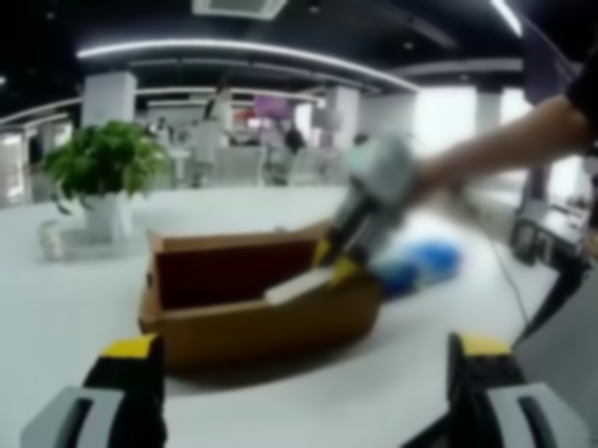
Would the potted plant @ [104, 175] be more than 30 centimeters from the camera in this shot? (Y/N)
Y
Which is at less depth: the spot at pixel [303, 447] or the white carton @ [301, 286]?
The spot at pixel [303, 447] is nearer.
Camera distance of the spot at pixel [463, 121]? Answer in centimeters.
About 430.9 centimeters from the camera.
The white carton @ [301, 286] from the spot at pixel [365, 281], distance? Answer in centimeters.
Looks like 8.5 centimeters.
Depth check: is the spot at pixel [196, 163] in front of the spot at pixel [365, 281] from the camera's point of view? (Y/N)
N
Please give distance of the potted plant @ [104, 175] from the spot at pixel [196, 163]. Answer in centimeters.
Somewhere around 236.7 centimeters.
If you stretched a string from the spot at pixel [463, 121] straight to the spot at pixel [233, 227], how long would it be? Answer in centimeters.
~555.6 centimeters
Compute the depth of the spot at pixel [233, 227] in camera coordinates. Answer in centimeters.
Its depth is about 70.6 centimeters.
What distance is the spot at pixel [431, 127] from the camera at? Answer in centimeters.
502.5 centimeters, roughly.
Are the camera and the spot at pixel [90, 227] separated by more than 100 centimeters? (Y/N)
N
